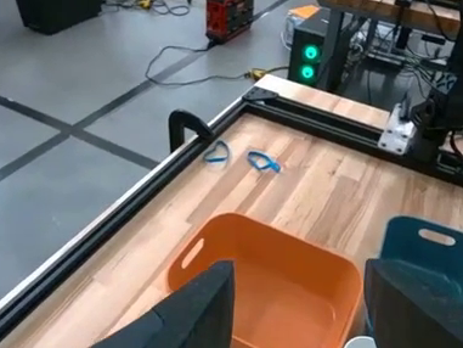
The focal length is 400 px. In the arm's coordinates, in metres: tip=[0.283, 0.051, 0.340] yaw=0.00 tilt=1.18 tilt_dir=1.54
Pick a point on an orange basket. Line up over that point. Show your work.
Orange basket: pixel (266, 291)
Spot straight below the gripper: below the picture
Error right in the picture ≈ 0.012 m
Error up in the picture ≈ 0.245 m
Picture right, in the arm's axes = (cos(yaw), sin(yaw)) = (cos(0.00), sin(0.00)) = (1.000, 0.000)
Picture up, in the arm's axes = (-sin(yaw), cos(yaw)) = (0.000, 1.000)
Move = error right · picture right + error up · picture up = 0.012 · (1.000, 0.000) + 0.245 · (0.000, 1.000) = (0.012, 0.245) m
Target = tip + move = (0.283, 0.051) + (0.012, 0.245) = (0.295, 0.296) m
Distance to move = √(0.012² + 0.245²) = 0.245 m
Already lined up (within 0.02 m)? 0.245 ≥ 0.02, so no
